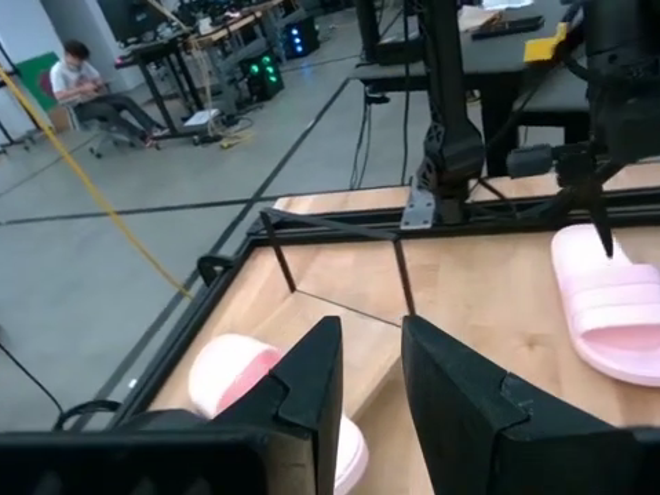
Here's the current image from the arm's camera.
how about the surface at x=382, y=240, is it farther than 1m from the camera
No
What is the depth value of the surface at x=106, y=338, in meters? Roughly is fine.
Roughly 2.2m
Depth to the surface at x=137, y=164, please. (in meters) Roughly is fine.
Roughly 4.4m
How much distance separates the camera from the surface at x=102, y=422, in meters? Roughly is fine.
Roughly 1.7m
the depth at the surface at x=124, y=62, in meters? Roughly is fine.
Roughly 4.2m
